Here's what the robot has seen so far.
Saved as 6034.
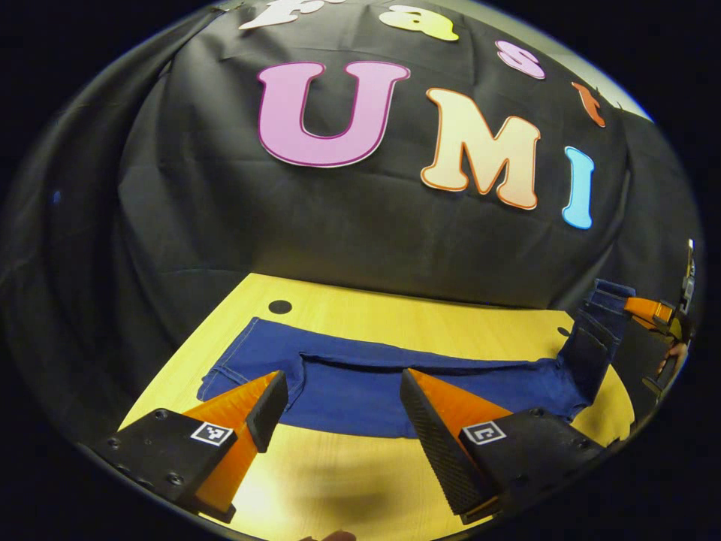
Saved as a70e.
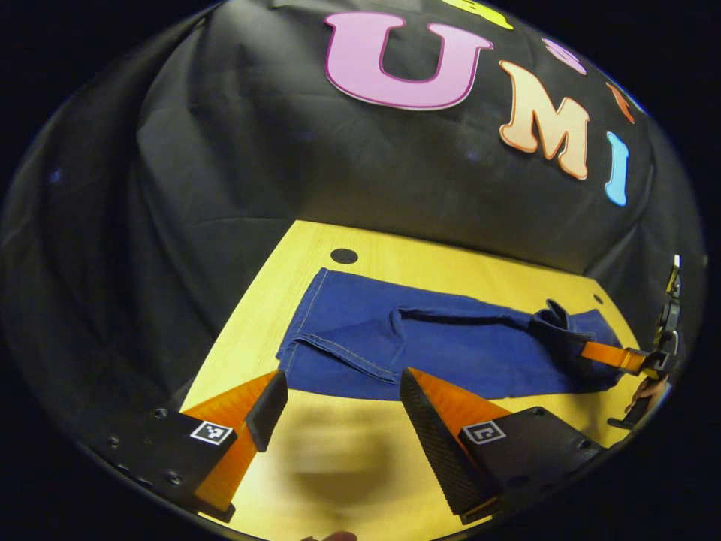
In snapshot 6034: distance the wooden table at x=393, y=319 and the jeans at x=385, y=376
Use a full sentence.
From the wooden table at x=393, y=319 to the jeans at x=385, y=376 it is 185 mm.
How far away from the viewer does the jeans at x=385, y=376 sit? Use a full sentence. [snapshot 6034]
The camera sees the jeans at x=385, y=376 at a depth of 358 mm.
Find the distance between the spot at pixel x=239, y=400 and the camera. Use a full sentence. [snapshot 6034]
The spot at pixel x=239, y=400 sits 92 mm from the camera.
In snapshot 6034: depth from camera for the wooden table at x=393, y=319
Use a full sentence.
Relative to the camera, the wooden table at x=393, y=319 sits at a depth of 527 mm.
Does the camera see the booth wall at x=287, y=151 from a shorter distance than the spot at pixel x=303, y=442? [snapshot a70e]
no
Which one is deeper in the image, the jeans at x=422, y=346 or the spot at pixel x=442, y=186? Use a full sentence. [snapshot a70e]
For the spot at pixel x=442, y=186 versus the jeans at x=422, y=346, the deeper object is the spot at pixel x=442, y=186.
